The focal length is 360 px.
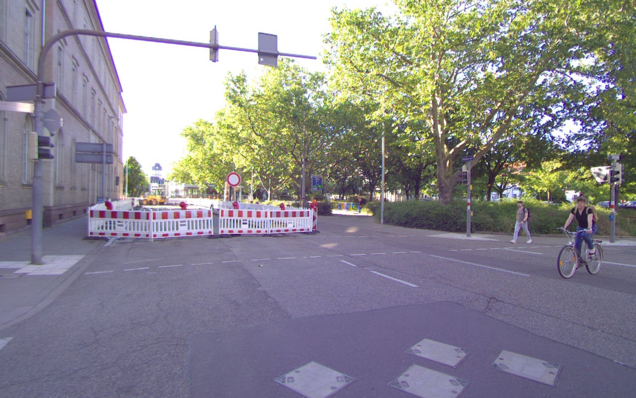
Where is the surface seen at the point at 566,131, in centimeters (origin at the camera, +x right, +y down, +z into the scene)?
(1884, -494, 2754)

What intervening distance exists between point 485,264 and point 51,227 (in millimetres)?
17191

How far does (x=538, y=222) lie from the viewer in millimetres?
16771

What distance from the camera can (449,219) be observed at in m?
18.2

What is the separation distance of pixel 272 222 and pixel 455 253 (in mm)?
13364

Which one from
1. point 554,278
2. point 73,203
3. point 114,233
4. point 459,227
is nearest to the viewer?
point 554,278

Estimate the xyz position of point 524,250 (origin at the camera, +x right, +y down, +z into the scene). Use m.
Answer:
(6.68, 1.57, 11.73)

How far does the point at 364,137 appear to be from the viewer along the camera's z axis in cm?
3208

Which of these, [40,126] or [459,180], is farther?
[459,180]

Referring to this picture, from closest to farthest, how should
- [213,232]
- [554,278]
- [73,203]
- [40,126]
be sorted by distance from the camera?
[554,278], [40,126], [213,232], [73,203]

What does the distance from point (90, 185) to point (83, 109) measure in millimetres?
6052

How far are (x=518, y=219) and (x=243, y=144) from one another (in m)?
33.6

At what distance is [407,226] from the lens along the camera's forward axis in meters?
20.5

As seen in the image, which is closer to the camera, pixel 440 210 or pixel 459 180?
pixel 459 180

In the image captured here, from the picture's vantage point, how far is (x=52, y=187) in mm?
16458

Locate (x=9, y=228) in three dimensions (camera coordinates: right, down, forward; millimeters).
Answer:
(-10592, 962, 12183)

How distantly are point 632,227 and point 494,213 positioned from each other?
8.43 m

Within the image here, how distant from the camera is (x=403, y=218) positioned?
821 inches

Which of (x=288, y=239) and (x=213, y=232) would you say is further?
(x=213, y=232)

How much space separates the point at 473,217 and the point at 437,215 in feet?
5.54

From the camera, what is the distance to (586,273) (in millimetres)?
7753

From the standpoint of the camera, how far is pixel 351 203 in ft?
138

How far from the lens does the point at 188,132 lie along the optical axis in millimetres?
73355
